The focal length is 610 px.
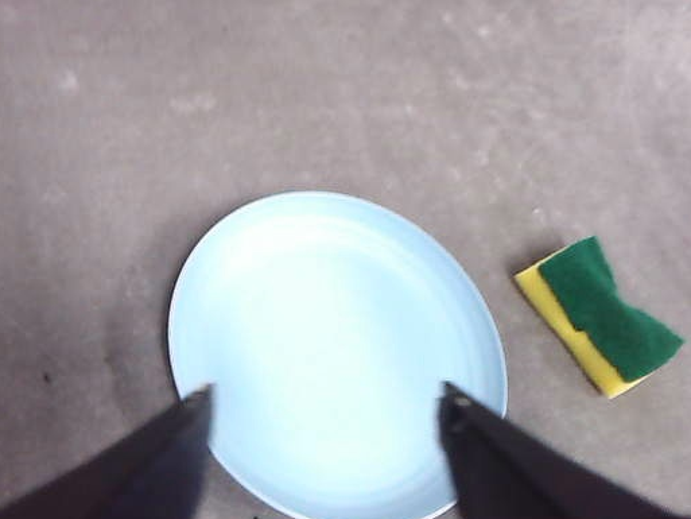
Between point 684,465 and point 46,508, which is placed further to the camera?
point 684,465

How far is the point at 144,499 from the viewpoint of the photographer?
0.301 ft

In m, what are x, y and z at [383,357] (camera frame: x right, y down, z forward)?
(0.023, 0.059, 0.364)

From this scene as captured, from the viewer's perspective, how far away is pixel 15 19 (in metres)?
0.393

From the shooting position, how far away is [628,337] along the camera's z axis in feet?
1.355

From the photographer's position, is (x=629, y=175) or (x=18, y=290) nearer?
(x=18, y=290)

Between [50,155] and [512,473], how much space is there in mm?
339

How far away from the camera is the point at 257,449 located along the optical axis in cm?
30.9

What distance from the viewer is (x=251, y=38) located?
0.467m

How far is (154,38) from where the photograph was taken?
16.95 inches

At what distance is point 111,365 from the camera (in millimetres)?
306

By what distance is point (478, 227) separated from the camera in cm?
45.9

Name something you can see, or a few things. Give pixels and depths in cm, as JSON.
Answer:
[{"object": "plate", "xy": [337, 357], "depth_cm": 35.3}]

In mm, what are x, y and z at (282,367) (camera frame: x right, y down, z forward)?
(-35, 60, 337)

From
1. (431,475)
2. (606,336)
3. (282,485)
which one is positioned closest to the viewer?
(282,485)

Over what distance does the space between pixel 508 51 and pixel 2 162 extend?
0.452m

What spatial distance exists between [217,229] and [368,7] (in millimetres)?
294

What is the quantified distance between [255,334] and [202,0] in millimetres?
276
